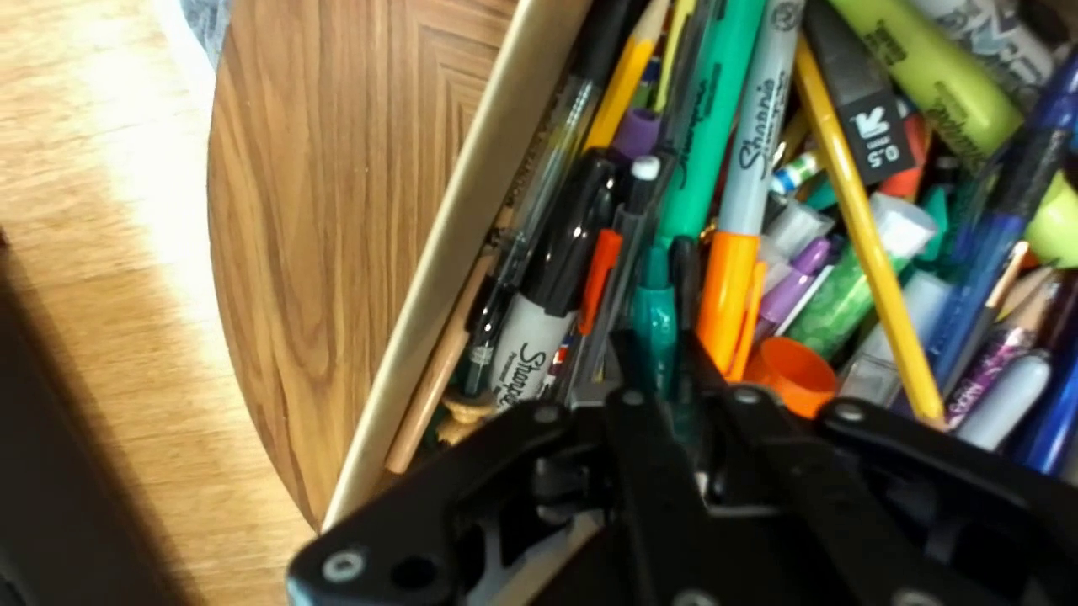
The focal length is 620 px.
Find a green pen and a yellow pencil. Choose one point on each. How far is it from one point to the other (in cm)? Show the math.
Green pen: pixel (728, 45), depth ≈ 16.4 cm
Yellow pencil: pixel (915, 373), depth ≈ 16.9 cm
Offset across the image ≈ 10.2 cm
Depth offset = 16.9 − 16.4 = 0.5 cm
Straight-line distance = √(offset across the image² + depth offset²) = √(10.2² + 0.5²) = 10.2 cm
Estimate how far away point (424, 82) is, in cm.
22.5
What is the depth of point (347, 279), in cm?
25.8
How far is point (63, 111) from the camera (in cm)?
125.6
